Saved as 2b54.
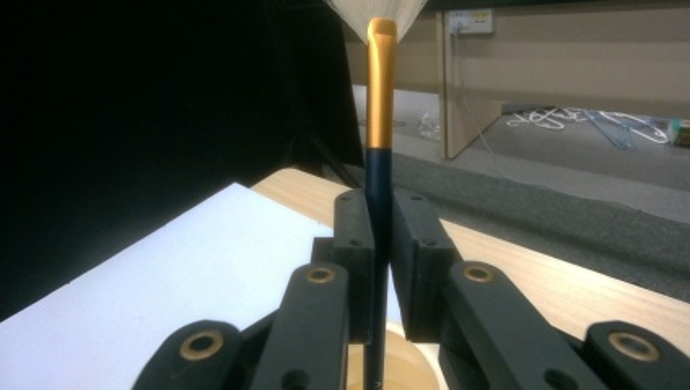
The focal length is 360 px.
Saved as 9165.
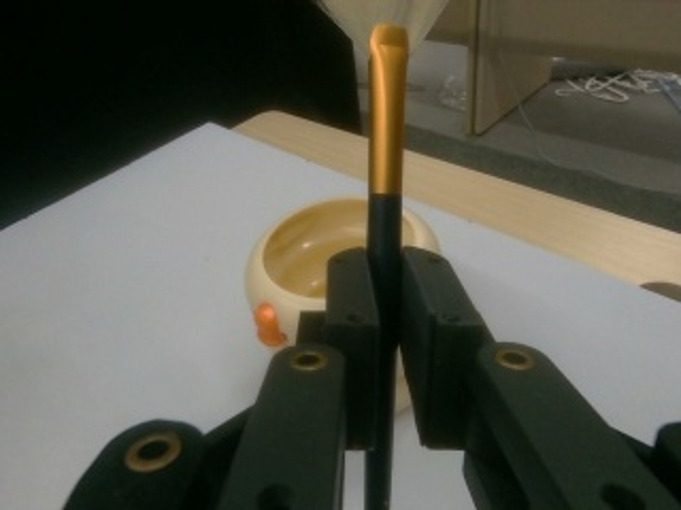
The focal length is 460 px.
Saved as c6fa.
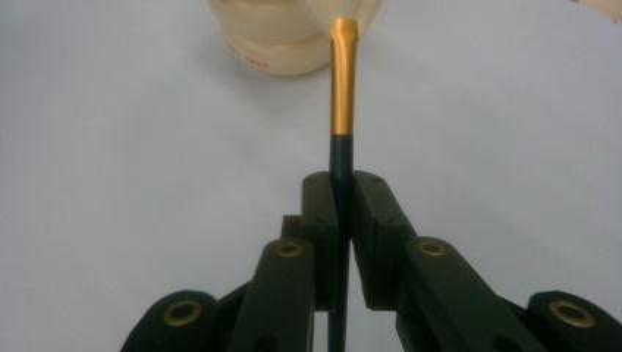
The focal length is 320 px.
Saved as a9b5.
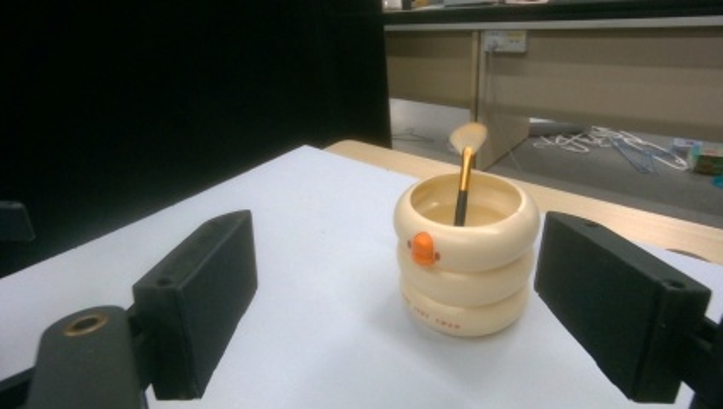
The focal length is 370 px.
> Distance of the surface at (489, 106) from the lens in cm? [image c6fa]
About 22.1 cm
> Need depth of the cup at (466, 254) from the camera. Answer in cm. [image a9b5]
About 23.6 cm
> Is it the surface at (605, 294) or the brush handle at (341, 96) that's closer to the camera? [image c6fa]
The brush handle at (341, 96)
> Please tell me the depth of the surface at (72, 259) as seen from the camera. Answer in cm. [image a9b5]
About 43.4 cm
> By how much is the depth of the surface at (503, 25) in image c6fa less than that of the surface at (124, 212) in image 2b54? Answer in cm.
69.6 cm
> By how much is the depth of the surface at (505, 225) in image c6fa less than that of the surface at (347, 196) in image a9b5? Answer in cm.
30.4 cm
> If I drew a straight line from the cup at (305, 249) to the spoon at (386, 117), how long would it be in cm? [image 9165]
About 20.0 cm
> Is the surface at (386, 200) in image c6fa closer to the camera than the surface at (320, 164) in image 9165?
Yes
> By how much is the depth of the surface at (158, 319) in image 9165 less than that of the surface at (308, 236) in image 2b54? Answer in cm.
6.7 cm
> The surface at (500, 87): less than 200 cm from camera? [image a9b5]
Yes
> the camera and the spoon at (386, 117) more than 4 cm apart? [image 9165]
Yes
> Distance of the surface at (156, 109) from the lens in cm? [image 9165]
About 107.7 cm
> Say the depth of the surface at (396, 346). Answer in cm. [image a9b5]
About 28.4 cm
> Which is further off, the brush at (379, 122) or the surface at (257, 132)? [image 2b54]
The surface at (257, 132)
